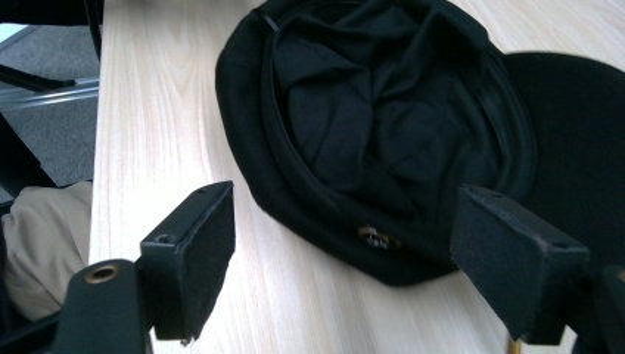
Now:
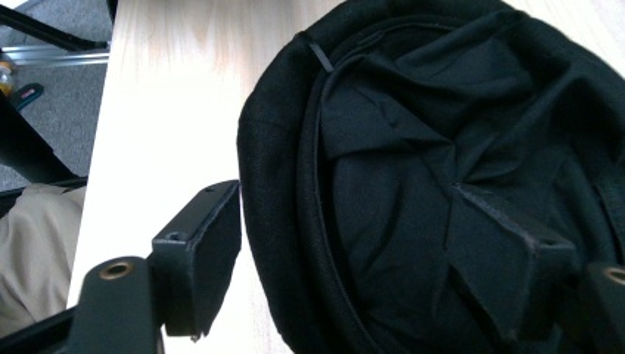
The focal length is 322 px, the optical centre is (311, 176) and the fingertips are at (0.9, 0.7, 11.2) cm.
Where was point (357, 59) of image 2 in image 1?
[295, 18]
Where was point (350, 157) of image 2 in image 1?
[297, 85]
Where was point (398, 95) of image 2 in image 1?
[327, 42]
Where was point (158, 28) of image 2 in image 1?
[140, 32]
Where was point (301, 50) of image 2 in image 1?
[256, 19]
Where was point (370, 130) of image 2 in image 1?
[309, 63]
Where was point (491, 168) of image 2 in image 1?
[397, 86]
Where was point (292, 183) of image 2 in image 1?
[258, 103]
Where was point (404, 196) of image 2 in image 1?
[337, 105]
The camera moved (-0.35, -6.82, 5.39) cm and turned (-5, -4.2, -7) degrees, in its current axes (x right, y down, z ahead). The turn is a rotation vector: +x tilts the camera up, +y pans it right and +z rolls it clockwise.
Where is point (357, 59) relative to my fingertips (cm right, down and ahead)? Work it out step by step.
Same point in image 1: (295, 18)
Lens distortion: small
With the camera's turn undone = (295, 18) rotated by (5, 4.2, 7) degrees = (340, -18)
Parallax in y = -18 - 59 = -77 px
Pixels from centre = -18 - 176 = -194 px
Depth = (focal length × move down - pixels from centre × move ahead) / parallax = (322 × (-6.82) - (-194) × 5.39) / (-77) = (-2196.04 - (-1045.66)) / (-77) = -1150.38 / (-77) = 14.9 cm
Right of the camera = (x - centre x) × depth / focal length = (357 - 311) × 14.9 / 322 = 2.1 cm
Down from the camera = (y - centre y) × depth / focal length = (59 - 176) × 14.9 / 322 = -5.4 cm
From the fingertips = (right, down, depth) - fingertips = (2.1, -5.4, 14.9) - (0.9, 0.7, 11.2) = (1.2, -6.1, 3.7) cm
Between the fingers? no
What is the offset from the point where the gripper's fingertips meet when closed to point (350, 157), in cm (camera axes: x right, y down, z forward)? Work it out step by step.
Same point in image 1: (297, 85)
Lens distortion: small
With the camera's turn undone = (297, 85) rotated by (5, 4.2, 7) degrees = (334, 54)
Parallax in y = 54 - 157 = -103 px
Pixels from centre = 54 - 176 = -122 px
Depth = (focal length × move down - pixels from centre × move ahead) / parallax = (322 × (-6.82) - (-122) × 5.39) / (-103) = (-2196.04 - (-657.58)) / (-103) = -1538.46 / (-103) = 14.9 cm
Right of the camera = (x - centre x) × depth / focal length = (350 - 311) × 14.9 / 322 = 1.8 cm
Down from the camera = (y - centre y) × depth / focal length = (157 - 176) × 14.9 / 322 = -0.9 cm
From the fingertips = (right, down, depth) - fingertips = (1.8, -0.9, 14.9) - (0.9, 0.7, 11.2) = (0.9, -1.6, 3.7) cm
Between the fingers? no
